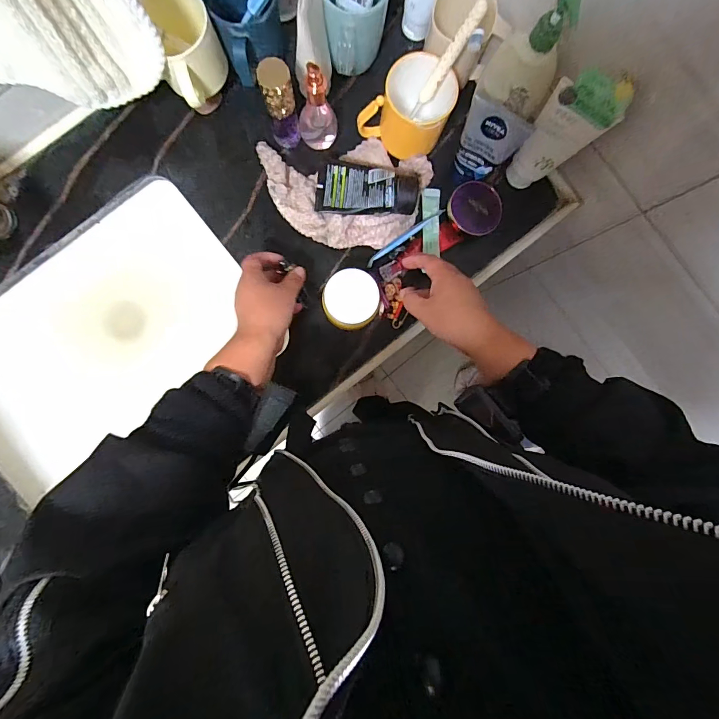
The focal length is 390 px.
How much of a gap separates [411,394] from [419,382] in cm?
4.7

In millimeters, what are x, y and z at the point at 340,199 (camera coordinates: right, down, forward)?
(-24, -203, 493)

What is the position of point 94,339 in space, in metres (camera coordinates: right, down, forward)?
(-0.435, -0.032, 0.636)

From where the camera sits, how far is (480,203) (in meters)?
0.513

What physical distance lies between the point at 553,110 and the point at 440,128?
12.8 cm

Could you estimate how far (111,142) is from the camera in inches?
20.57

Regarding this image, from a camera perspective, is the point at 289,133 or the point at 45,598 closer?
the point at 45,598

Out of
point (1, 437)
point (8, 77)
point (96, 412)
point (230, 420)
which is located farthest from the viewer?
point (96, 412)

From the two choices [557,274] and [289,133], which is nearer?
[289,133]

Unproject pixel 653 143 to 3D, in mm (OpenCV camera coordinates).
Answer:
(317, -233, 417)

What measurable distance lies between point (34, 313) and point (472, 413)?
659 mm

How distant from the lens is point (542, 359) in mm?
388

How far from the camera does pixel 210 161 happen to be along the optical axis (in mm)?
532

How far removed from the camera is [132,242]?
0.627 metres

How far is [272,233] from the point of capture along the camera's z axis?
0.533 metres

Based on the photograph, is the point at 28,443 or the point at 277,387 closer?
the point at 277,387

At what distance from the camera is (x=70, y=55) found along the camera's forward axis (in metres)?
0.372

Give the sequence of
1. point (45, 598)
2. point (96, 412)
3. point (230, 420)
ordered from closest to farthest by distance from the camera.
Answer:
point (45, 598), point (230, 420), point (96, 412)

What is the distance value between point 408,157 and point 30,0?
398 millimetres

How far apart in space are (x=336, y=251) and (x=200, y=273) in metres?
0.293

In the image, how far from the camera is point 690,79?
358mm

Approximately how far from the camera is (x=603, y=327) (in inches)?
28.23

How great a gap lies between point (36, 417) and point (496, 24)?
0.837m
